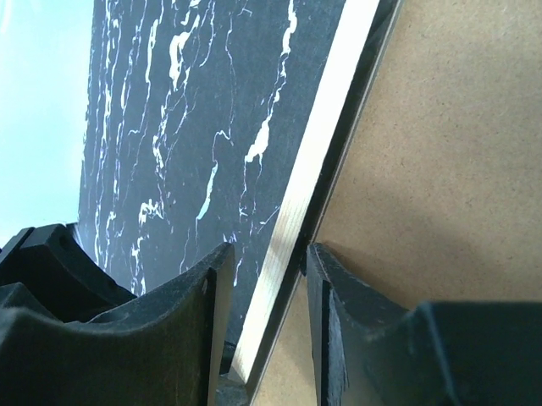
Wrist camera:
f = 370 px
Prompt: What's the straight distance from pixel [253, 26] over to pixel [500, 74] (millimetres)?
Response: Roughly 139 millimetres in a straight line.

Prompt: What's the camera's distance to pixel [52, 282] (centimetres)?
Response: It's about 16.6 centimetres away.

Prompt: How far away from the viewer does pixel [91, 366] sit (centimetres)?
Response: 4.8 centimetres.

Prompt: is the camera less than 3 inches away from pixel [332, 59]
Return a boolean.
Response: false

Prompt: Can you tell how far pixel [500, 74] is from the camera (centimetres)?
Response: Estimated at 9.6 centimetres.

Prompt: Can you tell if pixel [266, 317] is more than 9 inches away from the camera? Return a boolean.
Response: false

